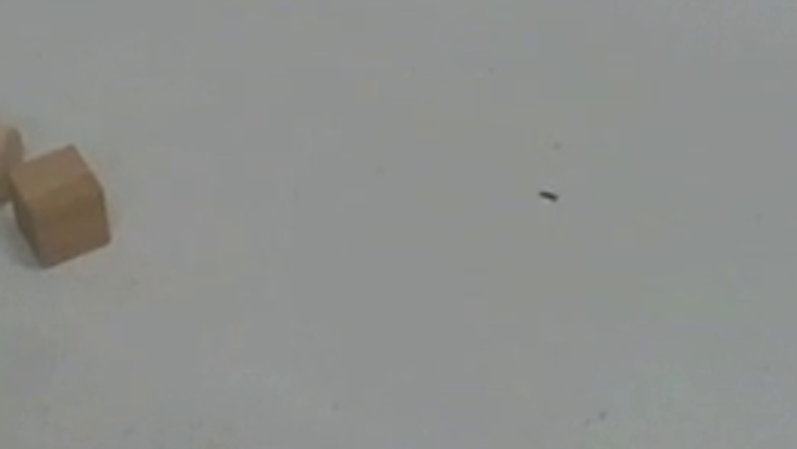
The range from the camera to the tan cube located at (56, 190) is 460 mm.
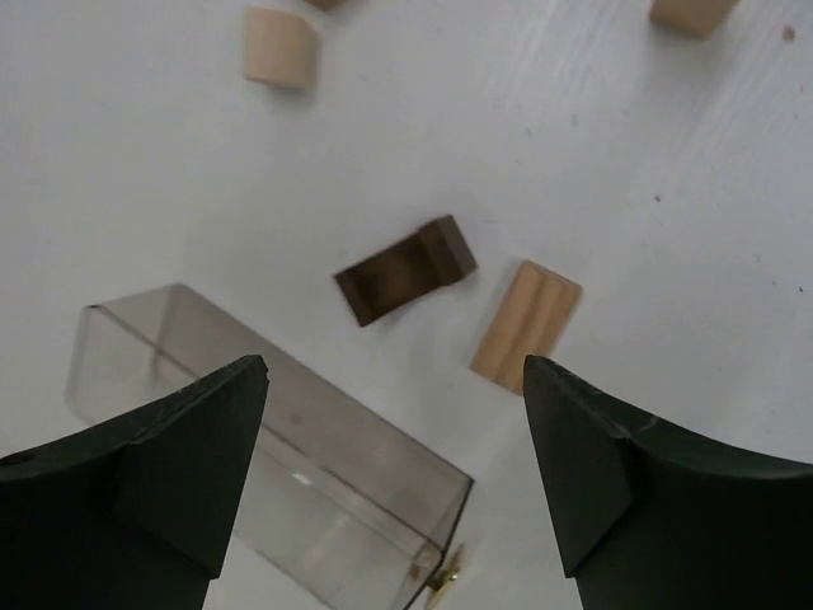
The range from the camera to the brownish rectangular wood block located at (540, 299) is 225 mm.
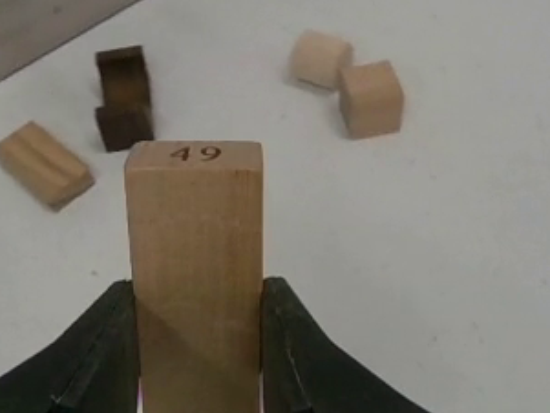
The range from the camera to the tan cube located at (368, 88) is 401 mm.
